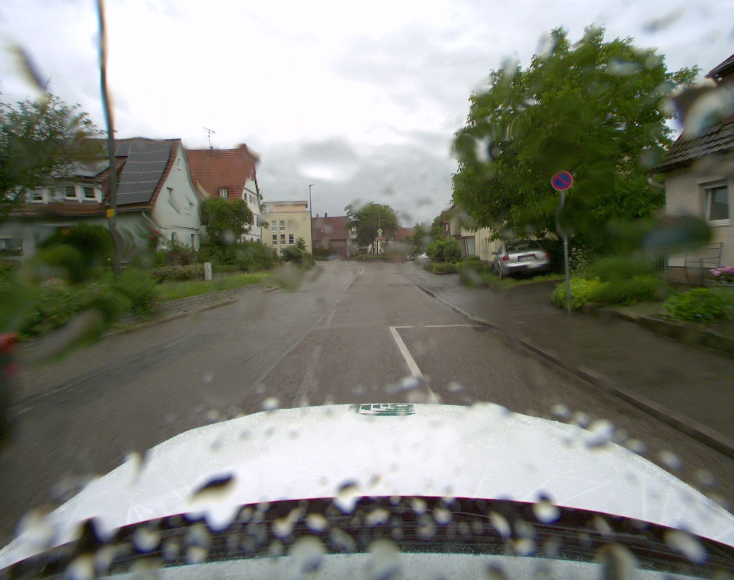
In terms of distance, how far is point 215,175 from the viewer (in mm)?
40519

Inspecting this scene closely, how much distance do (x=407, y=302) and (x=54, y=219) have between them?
20115 mm

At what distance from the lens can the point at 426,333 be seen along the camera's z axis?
7.77 m

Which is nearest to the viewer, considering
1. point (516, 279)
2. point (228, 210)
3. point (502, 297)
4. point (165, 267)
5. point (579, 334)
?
point (579, 334)

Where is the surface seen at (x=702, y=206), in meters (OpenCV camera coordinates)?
(7.94, -1.95, 9.24)

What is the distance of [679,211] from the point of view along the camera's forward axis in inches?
390

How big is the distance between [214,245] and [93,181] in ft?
27.9

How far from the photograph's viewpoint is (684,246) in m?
9.83

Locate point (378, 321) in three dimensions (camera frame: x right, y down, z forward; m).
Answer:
(0.25, 0.69, 9.19)

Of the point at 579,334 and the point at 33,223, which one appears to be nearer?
the point at 579,334

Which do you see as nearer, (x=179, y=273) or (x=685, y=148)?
(x=685, y=148)

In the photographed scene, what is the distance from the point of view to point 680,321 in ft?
19.5

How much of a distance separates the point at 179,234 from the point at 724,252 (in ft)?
84.2

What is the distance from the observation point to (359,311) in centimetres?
1094

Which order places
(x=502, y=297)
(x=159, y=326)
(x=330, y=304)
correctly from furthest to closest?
1. (x=330, y=304)
2. (x=502, y=297)
3. (x=159, y=326)

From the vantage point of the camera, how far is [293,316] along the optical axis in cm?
1038

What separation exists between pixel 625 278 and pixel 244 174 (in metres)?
38.5

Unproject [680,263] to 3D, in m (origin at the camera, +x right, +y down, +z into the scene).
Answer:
(7.96, -0.66, 10.06)

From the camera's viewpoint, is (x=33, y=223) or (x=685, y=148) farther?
(x=33, y=223)

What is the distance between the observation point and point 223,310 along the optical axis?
1179 cm

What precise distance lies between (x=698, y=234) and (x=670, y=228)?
0.92m

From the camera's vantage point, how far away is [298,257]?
33.0m

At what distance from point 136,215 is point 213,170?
2132 cm
